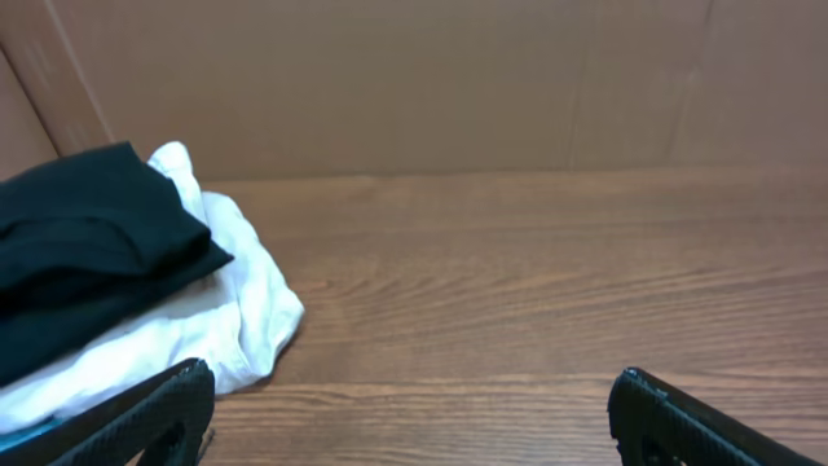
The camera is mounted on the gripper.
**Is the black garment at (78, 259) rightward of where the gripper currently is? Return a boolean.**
False

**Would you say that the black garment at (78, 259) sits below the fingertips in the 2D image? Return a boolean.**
False.

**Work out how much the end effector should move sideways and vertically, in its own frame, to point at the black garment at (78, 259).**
7.7 inches left and 1.8 inches down.

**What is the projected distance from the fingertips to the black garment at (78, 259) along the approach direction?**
5.4 inches.

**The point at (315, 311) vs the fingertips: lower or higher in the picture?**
Higher.

